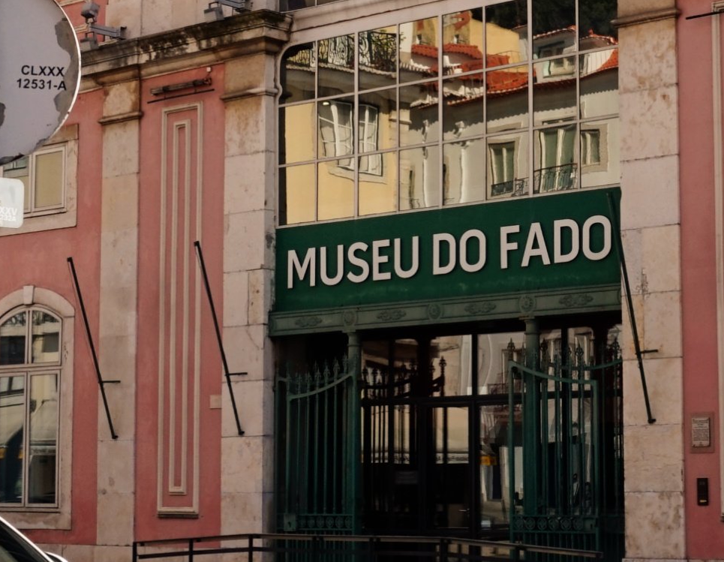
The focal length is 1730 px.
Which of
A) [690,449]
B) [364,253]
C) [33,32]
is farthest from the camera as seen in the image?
[364,253]

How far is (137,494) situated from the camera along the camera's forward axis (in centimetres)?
2429

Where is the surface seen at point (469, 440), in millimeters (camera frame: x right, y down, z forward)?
(1358, 2011, 21883)

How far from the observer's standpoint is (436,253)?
70.4ft

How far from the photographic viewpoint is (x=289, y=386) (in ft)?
75.0

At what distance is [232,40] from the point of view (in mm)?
23508

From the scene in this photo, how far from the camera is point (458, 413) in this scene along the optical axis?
2205 cm

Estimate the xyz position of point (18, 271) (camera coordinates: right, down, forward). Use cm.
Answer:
(-521, -14, 2649)

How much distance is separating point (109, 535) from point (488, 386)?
6.24m

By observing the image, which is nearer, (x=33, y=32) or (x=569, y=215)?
(x=33, y=32)

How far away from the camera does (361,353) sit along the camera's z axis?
22.4 meters

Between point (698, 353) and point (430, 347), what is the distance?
4700mm

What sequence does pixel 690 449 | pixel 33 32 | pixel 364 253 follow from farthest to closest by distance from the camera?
pixel 364 253 → pixel 690 449 → pixel 33 32

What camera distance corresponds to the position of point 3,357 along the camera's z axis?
26.6m

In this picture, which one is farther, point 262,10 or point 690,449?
point 262,10

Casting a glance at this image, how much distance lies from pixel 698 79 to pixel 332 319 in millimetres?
5987

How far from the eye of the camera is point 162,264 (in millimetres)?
24390

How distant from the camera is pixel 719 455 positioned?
18.4 meters

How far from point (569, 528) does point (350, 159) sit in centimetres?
584

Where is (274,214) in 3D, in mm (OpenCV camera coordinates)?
(-1178, -888, 23263)

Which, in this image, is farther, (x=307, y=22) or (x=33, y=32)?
(x=307, y=22)

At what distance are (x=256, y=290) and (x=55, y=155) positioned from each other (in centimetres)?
502

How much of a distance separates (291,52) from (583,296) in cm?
599
